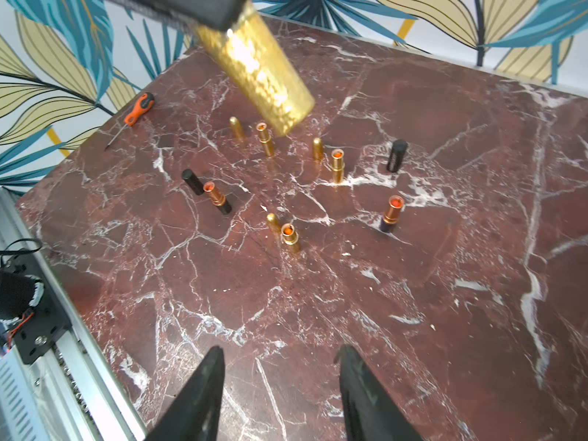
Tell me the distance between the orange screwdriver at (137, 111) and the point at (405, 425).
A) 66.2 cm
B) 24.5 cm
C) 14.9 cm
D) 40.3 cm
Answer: A
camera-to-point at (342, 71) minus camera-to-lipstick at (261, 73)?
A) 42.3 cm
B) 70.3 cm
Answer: A
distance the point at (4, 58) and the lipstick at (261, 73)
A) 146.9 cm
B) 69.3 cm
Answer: B
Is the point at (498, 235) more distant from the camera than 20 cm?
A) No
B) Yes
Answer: B
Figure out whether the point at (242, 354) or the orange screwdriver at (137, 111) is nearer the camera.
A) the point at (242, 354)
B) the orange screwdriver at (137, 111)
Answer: A
